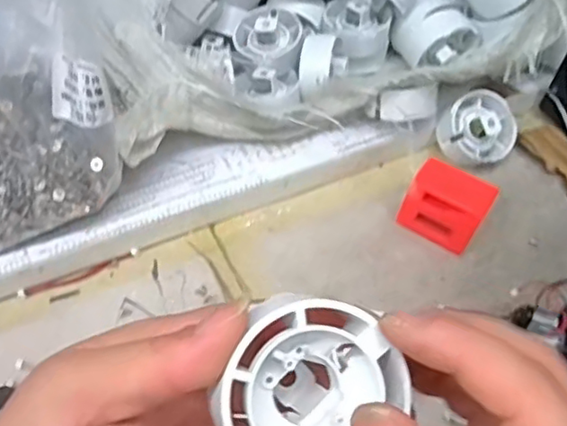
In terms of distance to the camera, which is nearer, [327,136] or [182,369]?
[182,369]

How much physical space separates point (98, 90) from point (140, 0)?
0.444ft

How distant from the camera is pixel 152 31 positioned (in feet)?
1.442

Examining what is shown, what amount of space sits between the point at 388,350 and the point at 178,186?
301 millimetres

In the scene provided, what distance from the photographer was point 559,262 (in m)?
0.455

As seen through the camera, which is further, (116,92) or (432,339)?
(116,92)

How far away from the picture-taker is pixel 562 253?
46.1cm

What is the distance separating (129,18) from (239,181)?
146 millimetres

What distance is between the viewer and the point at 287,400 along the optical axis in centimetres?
19.4

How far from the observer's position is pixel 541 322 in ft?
1.319

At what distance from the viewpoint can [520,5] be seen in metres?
0.485

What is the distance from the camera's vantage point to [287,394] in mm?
195

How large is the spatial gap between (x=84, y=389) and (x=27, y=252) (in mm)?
279

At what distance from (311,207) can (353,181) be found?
0.150 feet

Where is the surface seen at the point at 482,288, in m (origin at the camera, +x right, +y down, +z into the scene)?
(0.136, 0.052, 0.438)

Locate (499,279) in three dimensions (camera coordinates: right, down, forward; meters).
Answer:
(0.148, 0.047, 0.443)

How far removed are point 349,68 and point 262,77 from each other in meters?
0.076

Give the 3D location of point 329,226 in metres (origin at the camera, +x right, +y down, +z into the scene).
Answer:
(0.033, 0.011, 0.462)

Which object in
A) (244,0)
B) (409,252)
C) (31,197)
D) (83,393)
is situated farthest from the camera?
(244,0)

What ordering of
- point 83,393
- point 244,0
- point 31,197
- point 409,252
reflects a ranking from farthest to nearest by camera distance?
point 244,0 > point 409,252 > point 31,197 > point 83,393

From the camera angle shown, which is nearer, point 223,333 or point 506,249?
point 223,333

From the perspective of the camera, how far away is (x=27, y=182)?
37.1 centimetres

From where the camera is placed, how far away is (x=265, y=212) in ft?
1.526
